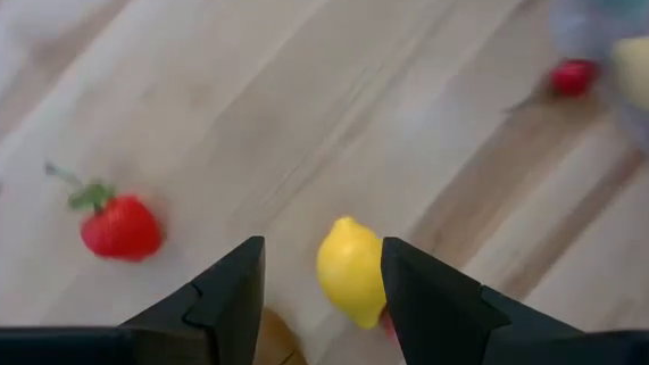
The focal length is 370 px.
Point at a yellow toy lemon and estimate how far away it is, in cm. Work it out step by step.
Position in the image: (351, 249)
Endpoints: (346, 217), (354, 322)
Span in pixels = √((354 − 346)² + (322 − 217)²) = 105 px
True span ≈ 5.9 cm
Distance from the camera = focal length × true span ÷ span in pixels = 370 × 5.9 ÷ 105 = 20.8 cm
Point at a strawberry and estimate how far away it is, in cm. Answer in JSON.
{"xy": [121, 234], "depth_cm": 20.2}
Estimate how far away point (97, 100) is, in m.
0.223
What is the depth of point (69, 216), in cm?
22.5
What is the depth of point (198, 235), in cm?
22.8
